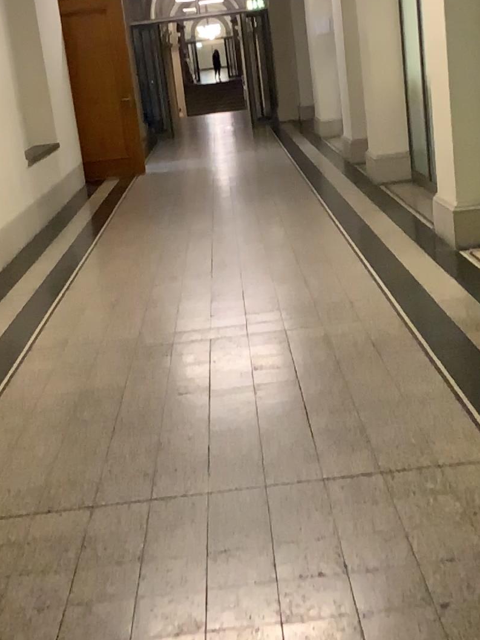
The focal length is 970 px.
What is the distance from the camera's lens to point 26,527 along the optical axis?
10.7 feet

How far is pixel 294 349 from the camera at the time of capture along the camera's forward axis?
15.7ft

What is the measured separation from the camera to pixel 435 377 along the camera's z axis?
4.19m

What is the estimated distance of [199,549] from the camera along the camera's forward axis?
9.86ft

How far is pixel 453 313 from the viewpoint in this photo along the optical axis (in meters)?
4.97

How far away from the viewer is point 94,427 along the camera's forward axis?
4.11 m

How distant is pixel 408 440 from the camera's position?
360cm

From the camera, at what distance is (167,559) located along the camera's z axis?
297 centimetres

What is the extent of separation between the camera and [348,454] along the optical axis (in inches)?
140
